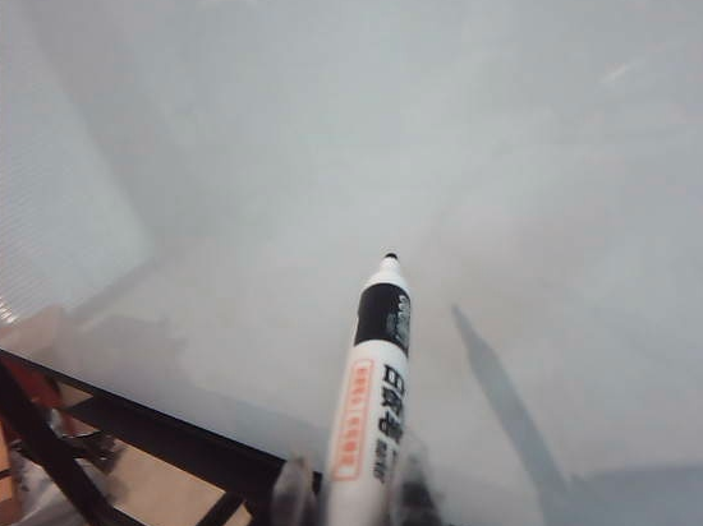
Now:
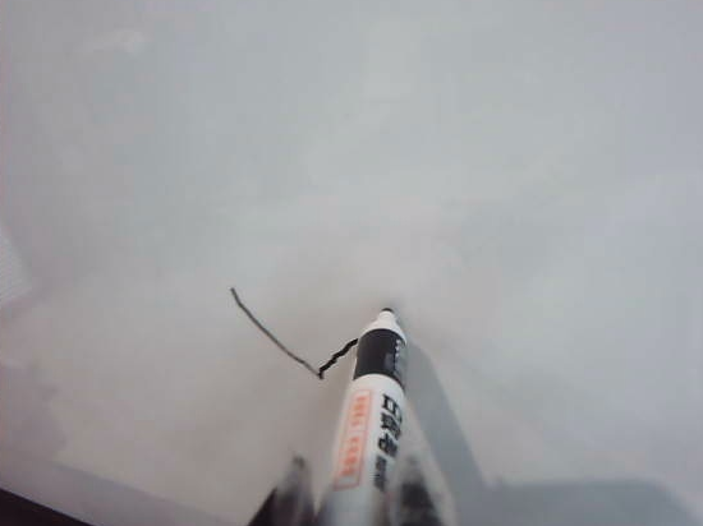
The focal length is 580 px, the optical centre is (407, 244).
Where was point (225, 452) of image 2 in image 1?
hidden
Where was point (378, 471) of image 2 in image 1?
on the gripper
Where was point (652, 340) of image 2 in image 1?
out of view
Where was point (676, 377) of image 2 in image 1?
out of view
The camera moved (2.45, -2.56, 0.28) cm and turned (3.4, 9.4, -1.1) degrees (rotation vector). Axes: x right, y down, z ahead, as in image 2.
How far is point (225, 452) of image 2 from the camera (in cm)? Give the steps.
In image 1: hidden, so can't triangulate
Depth: about 29.4 cm
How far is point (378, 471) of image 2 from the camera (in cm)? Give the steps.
In image 1: it moves with the camera, so can't triangulate
Depth: about 10.8 cm
